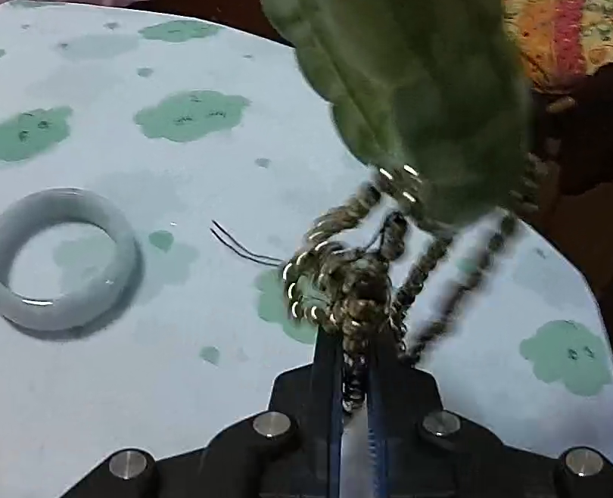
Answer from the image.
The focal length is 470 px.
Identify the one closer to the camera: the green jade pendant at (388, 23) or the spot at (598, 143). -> green jade pendant at (388, 23)
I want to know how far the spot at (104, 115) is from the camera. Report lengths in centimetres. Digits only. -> 25.5
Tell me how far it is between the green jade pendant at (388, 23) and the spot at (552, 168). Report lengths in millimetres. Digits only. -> 978
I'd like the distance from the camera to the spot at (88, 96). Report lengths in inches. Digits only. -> 10.4
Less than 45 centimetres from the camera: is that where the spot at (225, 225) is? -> Yes.
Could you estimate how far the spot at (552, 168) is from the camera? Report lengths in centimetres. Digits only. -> 87.0
